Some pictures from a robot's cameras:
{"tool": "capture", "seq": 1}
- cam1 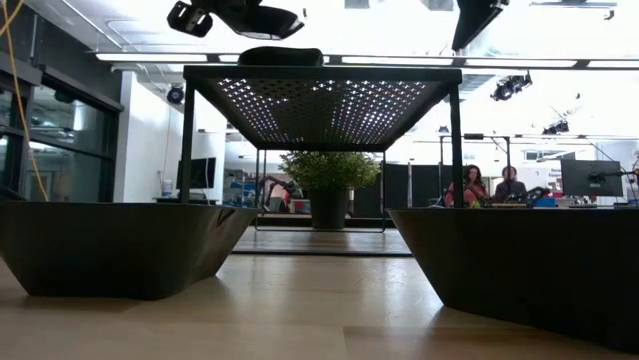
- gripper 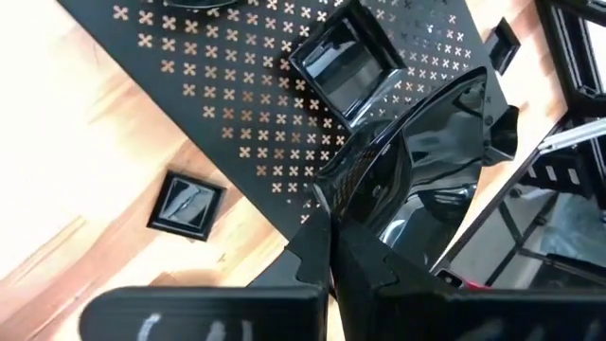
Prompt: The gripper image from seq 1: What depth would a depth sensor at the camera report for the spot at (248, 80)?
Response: 18.5 cm

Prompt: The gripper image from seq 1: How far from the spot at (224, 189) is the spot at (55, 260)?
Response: 16.8 cm

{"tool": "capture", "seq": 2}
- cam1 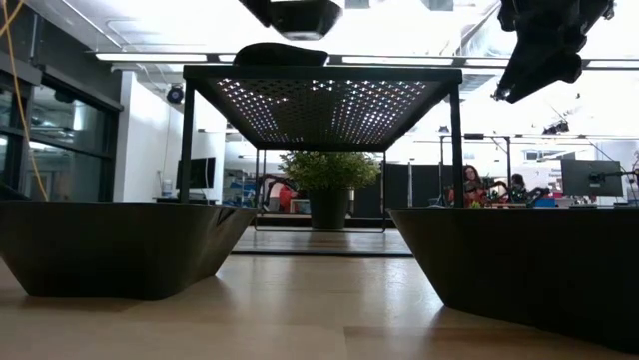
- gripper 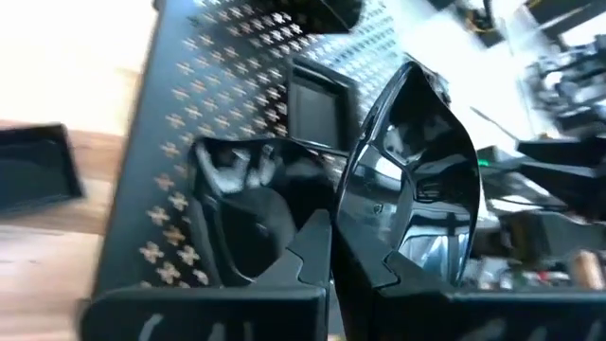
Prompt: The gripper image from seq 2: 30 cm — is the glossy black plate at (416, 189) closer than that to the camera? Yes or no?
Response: yes

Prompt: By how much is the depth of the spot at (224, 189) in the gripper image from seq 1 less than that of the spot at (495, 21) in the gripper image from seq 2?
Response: 335.5 cm

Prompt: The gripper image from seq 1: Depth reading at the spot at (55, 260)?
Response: 28.5 cm

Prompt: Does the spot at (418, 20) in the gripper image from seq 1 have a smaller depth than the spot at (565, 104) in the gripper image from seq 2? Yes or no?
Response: yes

